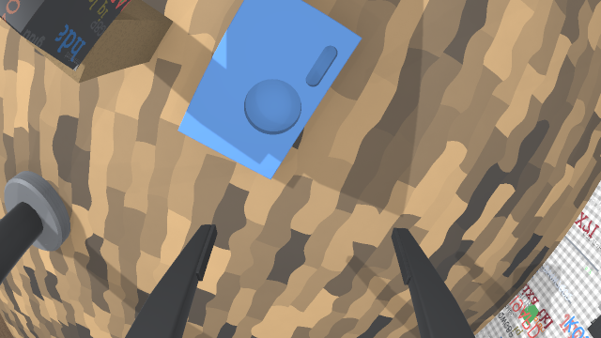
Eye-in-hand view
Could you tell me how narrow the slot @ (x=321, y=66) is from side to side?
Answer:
0.9 cm
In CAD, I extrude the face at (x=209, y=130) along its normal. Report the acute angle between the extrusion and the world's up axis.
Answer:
0 degrees
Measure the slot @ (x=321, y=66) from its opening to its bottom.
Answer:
0.6 cm
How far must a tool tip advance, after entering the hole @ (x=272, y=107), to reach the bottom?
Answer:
0.7 cm
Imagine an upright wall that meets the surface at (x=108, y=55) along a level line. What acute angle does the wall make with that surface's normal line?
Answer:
90 degrees
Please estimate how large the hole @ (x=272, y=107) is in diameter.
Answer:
3.7 cm
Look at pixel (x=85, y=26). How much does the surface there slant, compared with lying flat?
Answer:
90 degrees
